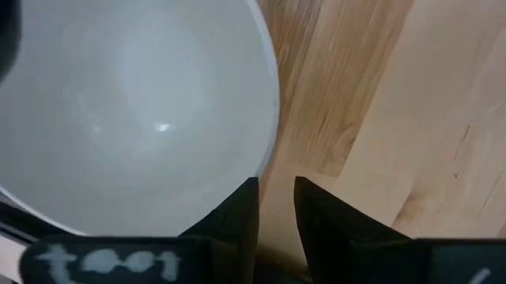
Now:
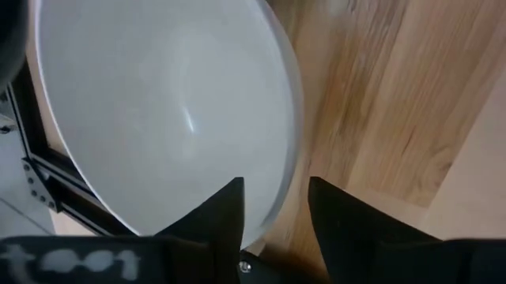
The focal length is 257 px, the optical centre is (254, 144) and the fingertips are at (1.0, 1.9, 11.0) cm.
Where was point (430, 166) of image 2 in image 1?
[339, 143]
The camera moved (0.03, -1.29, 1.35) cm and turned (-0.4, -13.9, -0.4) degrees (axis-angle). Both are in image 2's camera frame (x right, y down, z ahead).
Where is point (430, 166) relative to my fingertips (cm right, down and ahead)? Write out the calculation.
Match in image 1: (339, 143)
Lens distortion: small
With the camera's turn undone = (339, 143) rotated by (0.4, 13.9, 0.4) degrees = (416, 142)
Parallax in y = 142 - 166 = -24 px
Pixels from centre = 142 - 144 = -2 px
Depth = (focal length * move down - pixels from centre * move ahead) / parallax = (257 * (-1.29) - (-2) * 1.35) / (-24) = (-331.53 - (-2.7)) / (-24) = -328.83 / (-24) = 13.7 cm
Right of the camera = (x - centre x) * depth / focal length = (430 - 254) * 13.7 / 257 = 9.4 cm
Down from the camera = (y - centre y) * depth / focal length = (166 - 144) * 13.7 / 257 = 1.2 cm
From the fingertips = (right, down, depth) - fingertips = (9.4, 1.2, 13.7) - (1.0, 1.9, 11.0) = (8.4, -0.7, 2.7) cm
Between the fingers? no
